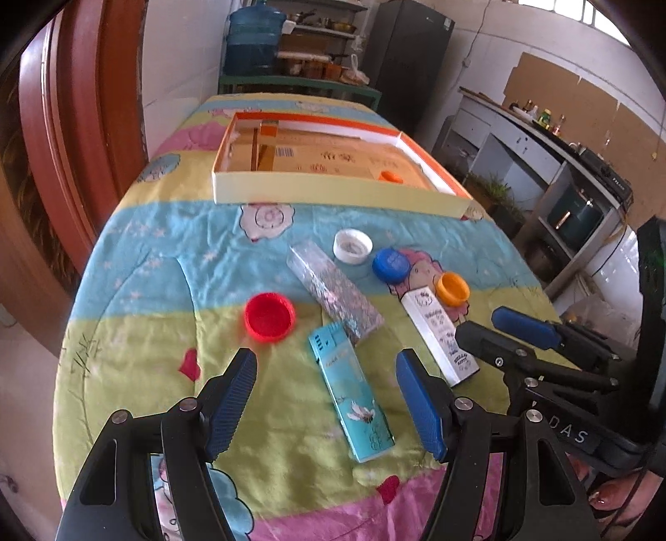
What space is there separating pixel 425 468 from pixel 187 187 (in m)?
0.314

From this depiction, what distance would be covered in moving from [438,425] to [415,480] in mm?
81

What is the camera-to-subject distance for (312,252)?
0.180 meters

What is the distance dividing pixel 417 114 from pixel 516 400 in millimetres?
2697

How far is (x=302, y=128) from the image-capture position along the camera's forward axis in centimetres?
37.3

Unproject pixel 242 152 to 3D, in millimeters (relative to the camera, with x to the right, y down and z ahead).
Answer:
(-111, -170, 287)

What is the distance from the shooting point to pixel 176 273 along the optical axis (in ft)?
0.534

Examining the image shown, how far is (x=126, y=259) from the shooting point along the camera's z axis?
159mm

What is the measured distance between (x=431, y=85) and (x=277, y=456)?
9.052 feet

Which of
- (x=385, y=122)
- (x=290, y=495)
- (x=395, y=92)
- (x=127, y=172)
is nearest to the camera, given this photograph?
(x=290, y=495)

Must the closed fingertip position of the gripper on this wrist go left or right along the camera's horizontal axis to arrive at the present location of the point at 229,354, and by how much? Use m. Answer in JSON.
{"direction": "left", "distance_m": 0.057}

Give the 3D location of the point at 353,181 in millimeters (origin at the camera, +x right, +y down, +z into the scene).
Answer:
(24, -99, 231)

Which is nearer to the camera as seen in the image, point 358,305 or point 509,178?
point 358,305

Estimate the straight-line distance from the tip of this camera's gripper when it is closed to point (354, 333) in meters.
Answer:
0.029

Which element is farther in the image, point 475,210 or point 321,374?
point 475,210

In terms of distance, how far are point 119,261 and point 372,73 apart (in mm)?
2458

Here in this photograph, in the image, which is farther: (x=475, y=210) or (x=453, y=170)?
(x=453, y=170)

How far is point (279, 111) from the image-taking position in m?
0.467

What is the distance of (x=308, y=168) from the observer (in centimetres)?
28.8

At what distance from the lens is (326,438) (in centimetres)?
12.0

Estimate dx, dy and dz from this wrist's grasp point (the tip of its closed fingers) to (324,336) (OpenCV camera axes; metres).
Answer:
(-0.002, -0.005, 0.019)

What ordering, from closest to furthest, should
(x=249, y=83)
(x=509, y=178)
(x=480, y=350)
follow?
(x=480, y=350)
(x=249, y=83)
(x=509, y=178)

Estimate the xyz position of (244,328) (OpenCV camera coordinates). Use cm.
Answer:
(-5.1, 2.6, 15.0)

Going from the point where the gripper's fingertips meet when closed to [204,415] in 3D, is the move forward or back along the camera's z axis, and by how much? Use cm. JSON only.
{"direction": "back", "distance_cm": 6.3}

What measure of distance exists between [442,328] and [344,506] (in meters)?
0.133

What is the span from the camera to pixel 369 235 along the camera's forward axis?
0.231 meters

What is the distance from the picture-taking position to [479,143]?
1.180m
